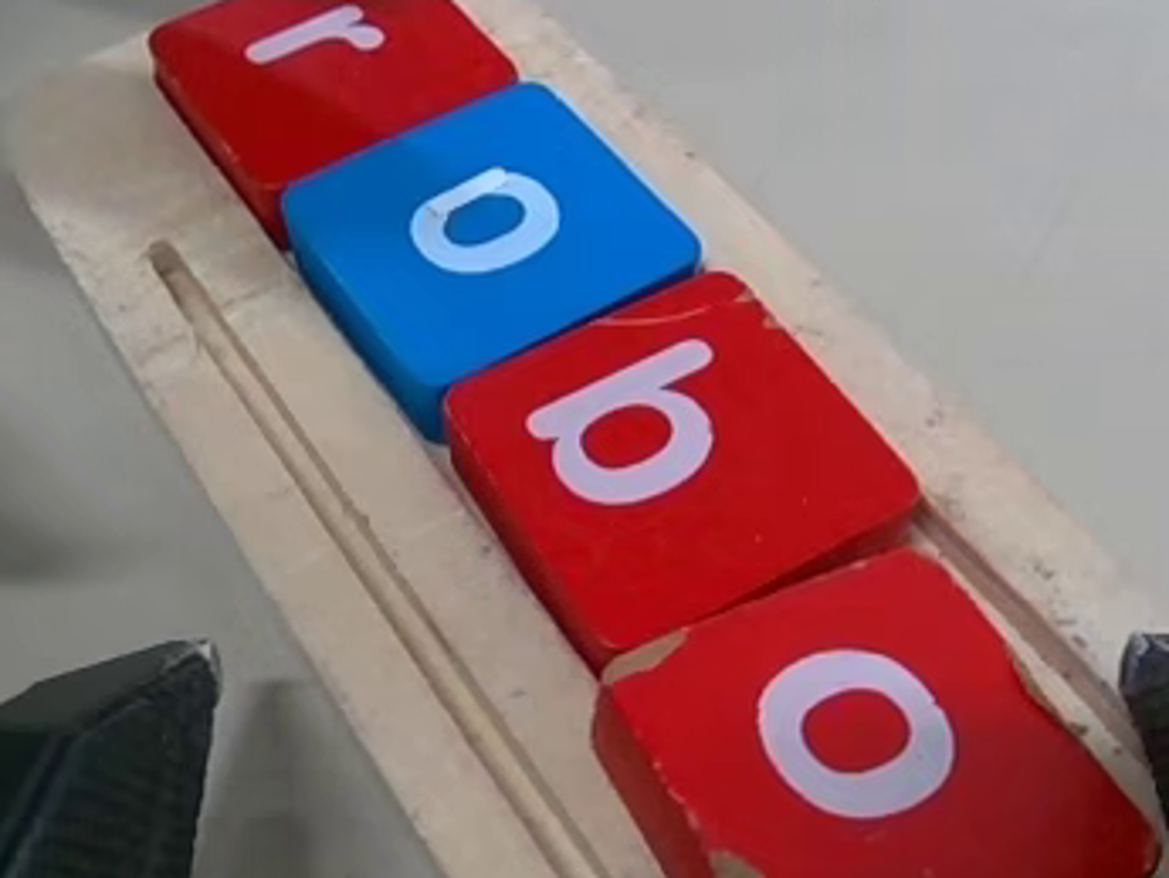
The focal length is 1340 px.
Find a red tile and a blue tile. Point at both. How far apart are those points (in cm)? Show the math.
Red tile: pixel (669, 462), depth ≈ 11.1 cm
Blue tile: pixel (496, 225), depth ≈ 12.8 cm
Offset in the image plane ≈ 2.8 cm
Depth offset = 12.8 - 11.1 = 1.7 cm
Total distance = √(offset in the image plane² + depth offset²) = √(2.8² + 1.7²) = 3.3 cm
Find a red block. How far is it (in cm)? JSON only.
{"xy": [865, 808], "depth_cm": 9.1}
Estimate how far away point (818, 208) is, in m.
0.144
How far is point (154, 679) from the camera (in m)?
0.086
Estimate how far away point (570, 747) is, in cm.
10.8
